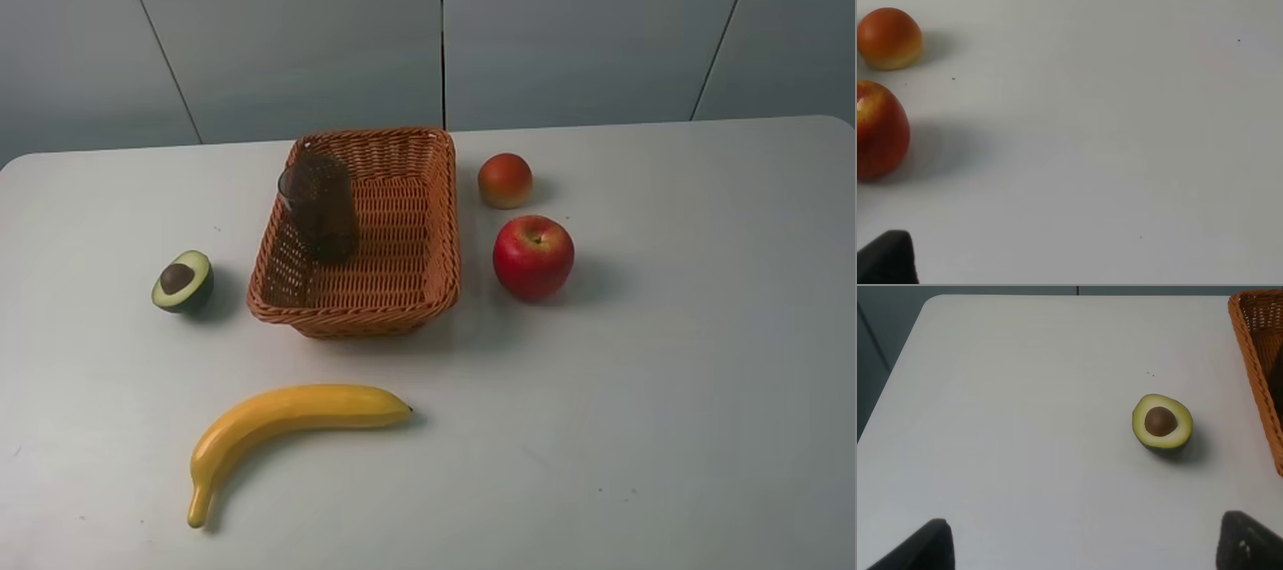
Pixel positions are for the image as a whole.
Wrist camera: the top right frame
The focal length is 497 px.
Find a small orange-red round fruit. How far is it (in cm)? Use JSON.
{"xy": [888, 38], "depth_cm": 52.5}
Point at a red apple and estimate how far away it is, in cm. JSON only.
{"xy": [863, 129], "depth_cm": 40.7}
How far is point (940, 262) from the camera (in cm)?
39.8
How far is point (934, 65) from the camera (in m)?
0.551
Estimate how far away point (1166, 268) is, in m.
0.388
